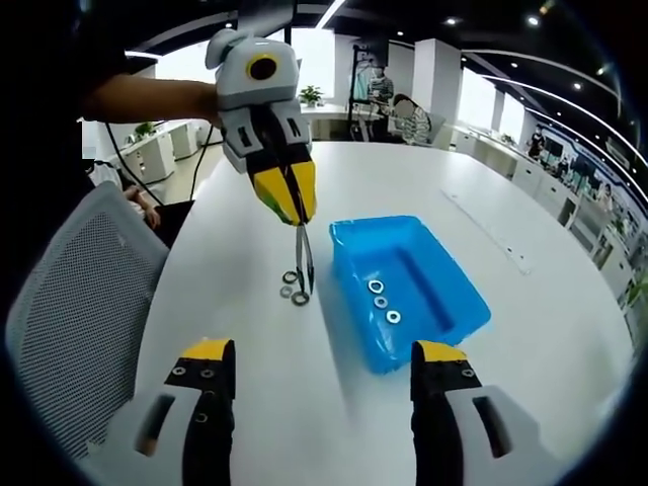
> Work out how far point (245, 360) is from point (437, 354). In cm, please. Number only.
16.3
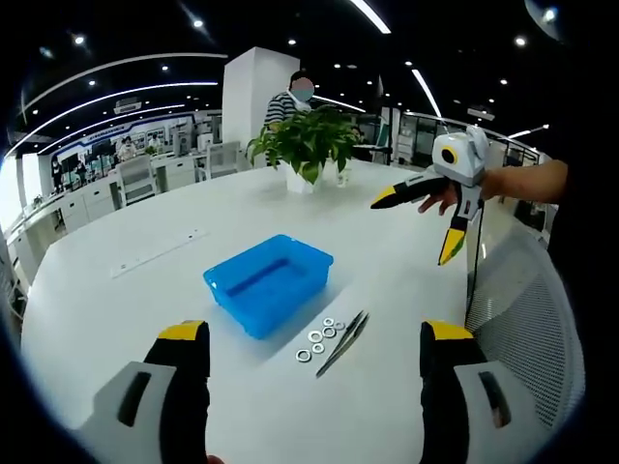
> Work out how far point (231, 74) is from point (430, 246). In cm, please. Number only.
397.2
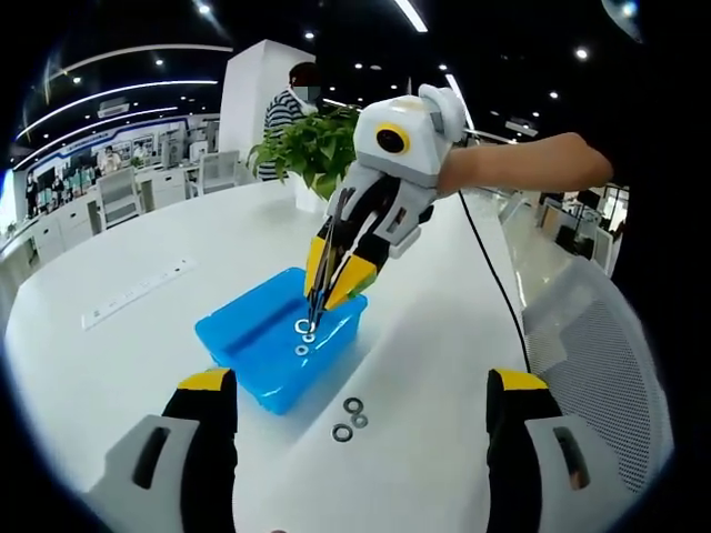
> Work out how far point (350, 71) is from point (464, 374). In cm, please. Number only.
519.3
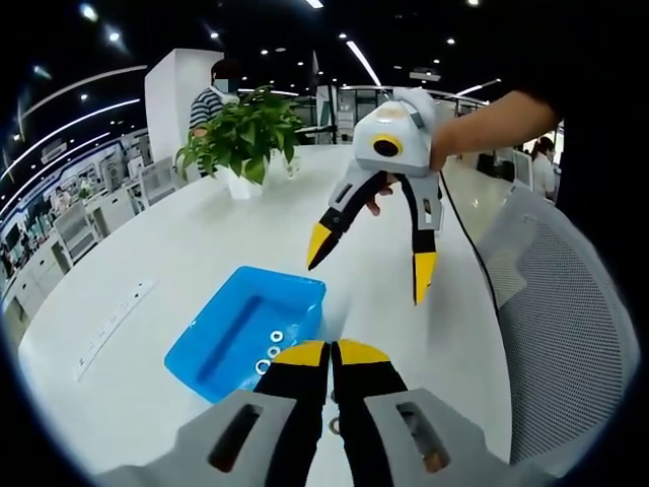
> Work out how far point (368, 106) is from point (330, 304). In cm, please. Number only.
654.8
